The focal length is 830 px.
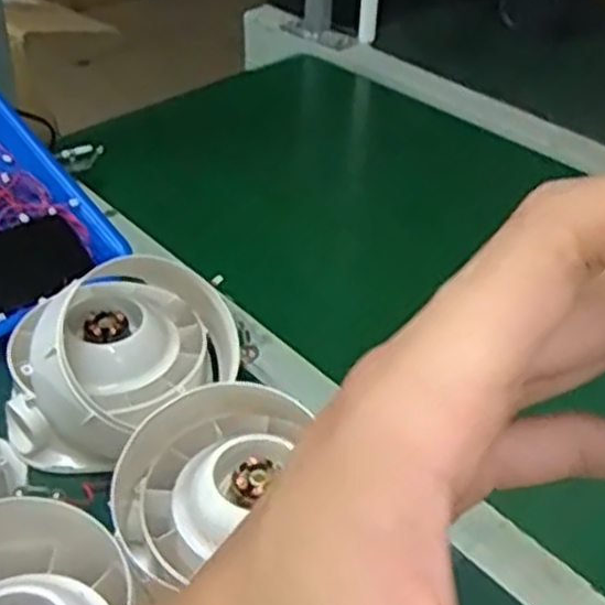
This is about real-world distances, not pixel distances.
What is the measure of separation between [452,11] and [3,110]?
70.2 centimetres

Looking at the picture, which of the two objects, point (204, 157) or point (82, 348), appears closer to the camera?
point (82, 348)

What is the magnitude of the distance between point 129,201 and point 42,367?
0.405 m

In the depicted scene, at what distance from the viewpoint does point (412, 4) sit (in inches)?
46.78

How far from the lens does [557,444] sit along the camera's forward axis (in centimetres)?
19.3

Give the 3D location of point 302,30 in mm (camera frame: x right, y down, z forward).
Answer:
(-2, -347, 1069)

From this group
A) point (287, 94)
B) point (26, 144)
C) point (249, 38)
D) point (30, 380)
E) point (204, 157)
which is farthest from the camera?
point (249, 38)

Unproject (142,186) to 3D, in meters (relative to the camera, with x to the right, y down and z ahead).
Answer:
(-0.167, -0.120, 0.849)

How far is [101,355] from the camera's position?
506 millimetres

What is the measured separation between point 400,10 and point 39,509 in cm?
97.1

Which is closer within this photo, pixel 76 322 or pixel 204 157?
pixel 76 322

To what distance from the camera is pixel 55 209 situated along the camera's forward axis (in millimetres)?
671

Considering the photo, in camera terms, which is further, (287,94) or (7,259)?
(287,94)

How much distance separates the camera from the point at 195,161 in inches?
34.93

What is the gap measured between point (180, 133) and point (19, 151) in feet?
0.692

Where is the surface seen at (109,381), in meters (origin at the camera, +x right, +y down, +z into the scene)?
(-0.121, 0.050, 0.507)

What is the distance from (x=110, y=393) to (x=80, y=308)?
6.3cm

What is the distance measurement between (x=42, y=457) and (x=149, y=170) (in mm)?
409

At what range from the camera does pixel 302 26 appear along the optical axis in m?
1.074

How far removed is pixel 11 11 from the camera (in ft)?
3.715

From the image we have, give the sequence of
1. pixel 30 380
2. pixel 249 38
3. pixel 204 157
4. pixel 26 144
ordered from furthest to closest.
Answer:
1. pixel 249 38
2. pixel 204 157
3. pixel 26 144
4. pixel 30 380

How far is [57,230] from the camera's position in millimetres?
665

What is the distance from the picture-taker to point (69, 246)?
670 mm
